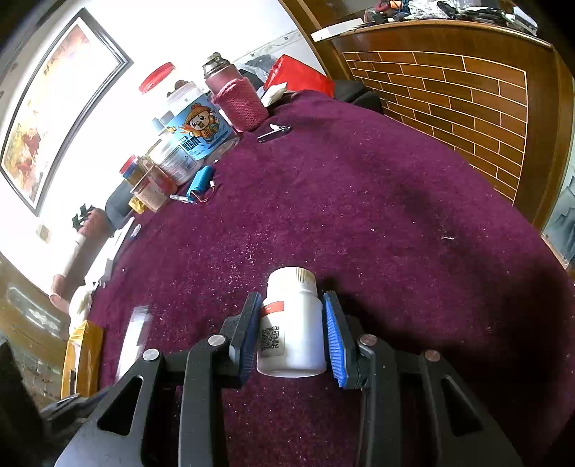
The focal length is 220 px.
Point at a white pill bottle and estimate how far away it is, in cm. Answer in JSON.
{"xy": [290, 342], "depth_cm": 8.9}
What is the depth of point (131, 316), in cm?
24.3
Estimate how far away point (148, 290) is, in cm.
25.2
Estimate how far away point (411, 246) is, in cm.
11.4
